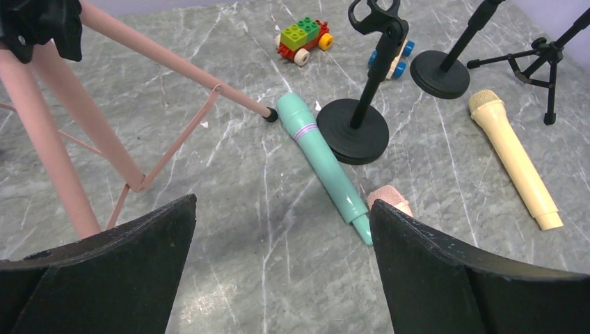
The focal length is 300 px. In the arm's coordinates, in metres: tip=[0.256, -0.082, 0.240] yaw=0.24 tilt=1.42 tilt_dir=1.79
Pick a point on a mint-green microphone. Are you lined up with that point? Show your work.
Mint-green microphone: pixel (296, 115)
Where the gripper would land if it went straight down: (262, 284)
Gap right in the image: about 0.030 m
Gap up in the image: about 0.217 m
Image right, in the arm's axes = (cos(yaw), sin(yaw)) = (cos(0.24), sin(0.24)) = (0.971, 0.238)
Image up, in the arm's axes = (-sin(yaw), cos(yaw)) = (-0.238, 0.971)
Move = gap right * image right + gap up * image up = 0.030 * (0.971, 0.238) + 0.217 * (-0.238, 0.971) = (-0.023, 0.218) m
Goal = tip + move = (0.256, -0.082) + (-0.023, 0.218) = (0.233, 0.136) m
Length of the move = sqrt((-0.023)^2 + 0.218^2) = 0.219 m
Lined up (within 0.02 m)? 0.219 >= 0.02, so no
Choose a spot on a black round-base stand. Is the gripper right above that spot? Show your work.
Black round-base stand: pixel (357, 144)
Where the gripper would land if it went straight down: (262, 284)
Gap right in the image: about 0.124 m
Gap up in the image: about 0.193 m
Image right, in the arm's axes = (cos(yaw), sin(yaw)) = (cos(0.24), sin(0.24)) = (0.971, 0.238)
Image up, in the arm's axes = (-sin(yaw), cos(yaw)) = (-0.238, 0.971)
Move = gap right * image right + gap up * image up = 0.124 * (0.971, 0.238) + 0.193 * (-0.238, 0.971) = (0.074, 0.217) m
Goal = tip + move = (0.256, -0.082) + (0.074, 0.217) = (0.330, 0.135) m
Length of the move = sqrt(0.074^2 + 0.217^2) = 0.229 m
Lined up (within 0.02 m)? 0.229 >= 0.02, so no
